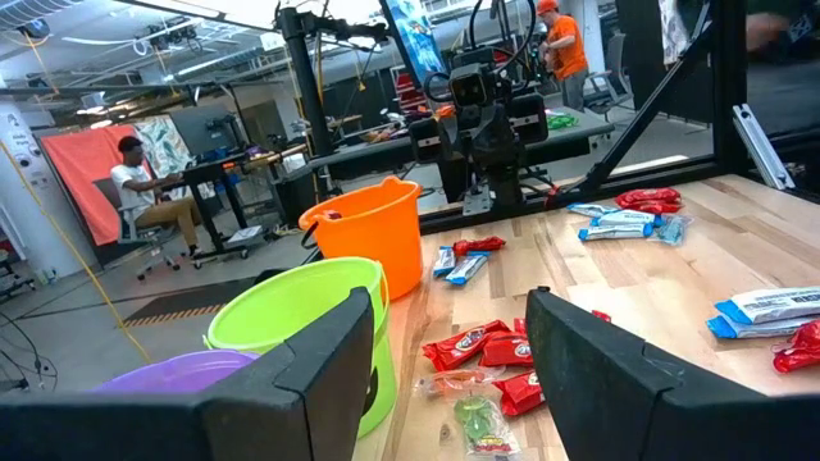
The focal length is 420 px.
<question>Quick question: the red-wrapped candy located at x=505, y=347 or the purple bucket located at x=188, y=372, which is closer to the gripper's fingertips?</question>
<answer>the purple bucket</answer>
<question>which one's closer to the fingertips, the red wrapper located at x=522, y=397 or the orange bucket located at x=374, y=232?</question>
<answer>the red wrapper</answer>
